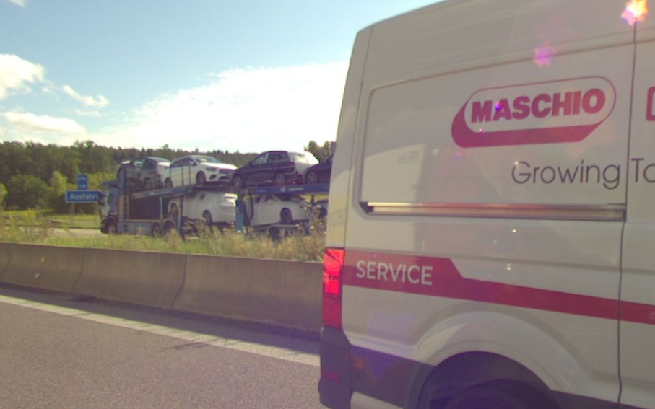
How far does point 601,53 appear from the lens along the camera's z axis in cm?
287

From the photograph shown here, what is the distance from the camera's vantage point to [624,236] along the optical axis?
2.68 metres

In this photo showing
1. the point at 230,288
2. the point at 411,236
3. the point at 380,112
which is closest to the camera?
the point at 411,236

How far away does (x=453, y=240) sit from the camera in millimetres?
3261

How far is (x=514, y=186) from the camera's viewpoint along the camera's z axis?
3.11 metres

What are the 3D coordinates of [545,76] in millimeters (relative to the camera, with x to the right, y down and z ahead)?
(951, -539, 3045)

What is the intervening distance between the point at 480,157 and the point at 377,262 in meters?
0.76

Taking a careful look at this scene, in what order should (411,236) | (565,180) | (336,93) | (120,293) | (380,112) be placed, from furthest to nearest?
(120,293)
(336,93)
(380,112)
(411,236)
(565,180)

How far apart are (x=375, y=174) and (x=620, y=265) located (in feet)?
4.65

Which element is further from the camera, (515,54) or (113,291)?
(113,291)

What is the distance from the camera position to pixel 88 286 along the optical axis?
13631 millimetres

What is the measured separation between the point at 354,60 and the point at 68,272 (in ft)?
39.0

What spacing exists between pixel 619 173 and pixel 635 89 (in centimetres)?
33

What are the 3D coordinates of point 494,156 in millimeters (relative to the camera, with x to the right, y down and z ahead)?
(759, -209, 3200)

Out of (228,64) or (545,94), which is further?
(228,64)

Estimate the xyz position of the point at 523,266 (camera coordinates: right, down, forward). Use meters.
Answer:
(0.83, 0.26, 2.98)

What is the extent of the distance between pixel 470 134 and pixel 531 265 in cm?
69

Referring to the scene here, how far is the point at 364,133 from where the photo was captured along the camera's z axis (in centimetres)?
380

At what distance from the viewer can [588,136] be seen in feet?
9.42

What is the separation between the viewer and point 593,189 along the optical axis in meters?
2.82

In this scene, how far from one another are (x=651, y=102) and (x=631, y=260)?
0.61 m

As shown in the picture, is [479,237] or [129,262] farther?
[129,262]

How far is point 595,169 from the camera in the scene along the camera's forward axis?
284 cm
